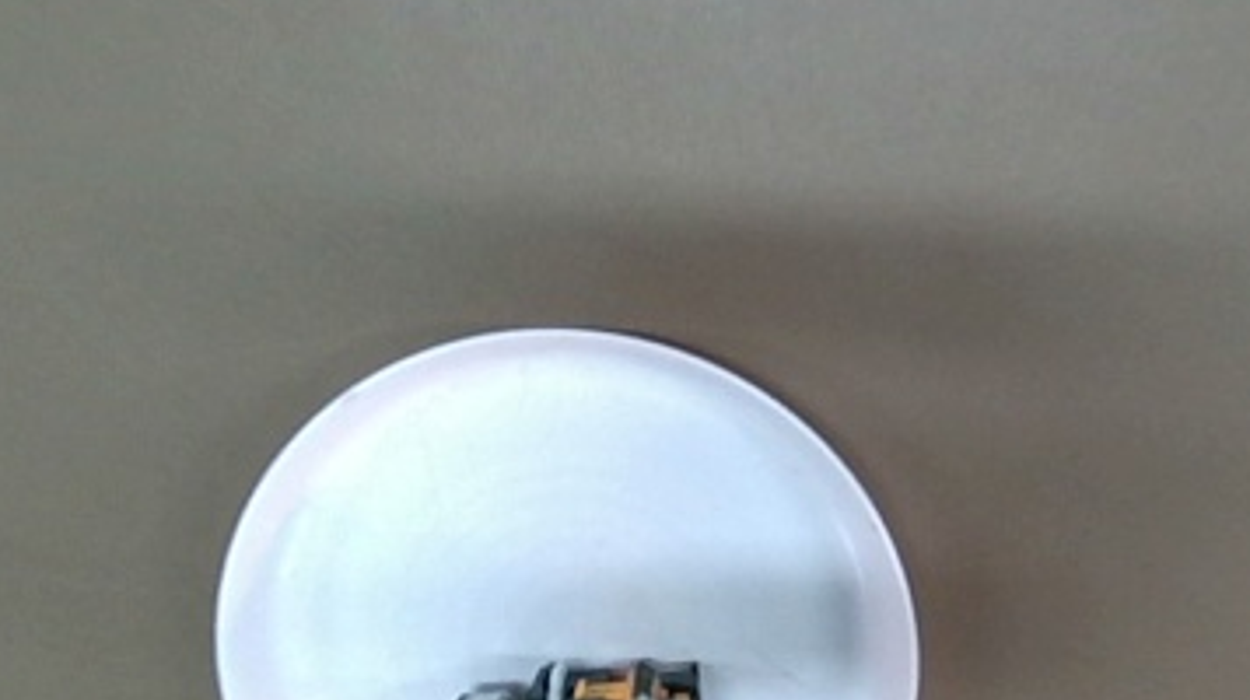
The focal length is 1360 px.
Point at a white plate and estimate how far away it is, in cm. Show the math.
Position in the image: (512, 502)
Endpoints: (218, 651), (915, 651)
Apparent span = 915 - 218 = 697 px
Physical span ≈ 18.4 cm
Distance = focal length * physical span / apparent span = 1360 * 18.4 / 697 = 35.9 cm
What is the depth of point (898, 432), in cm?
36.1
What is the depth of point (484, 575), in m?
0.37
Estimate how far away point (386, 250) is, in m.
0.34
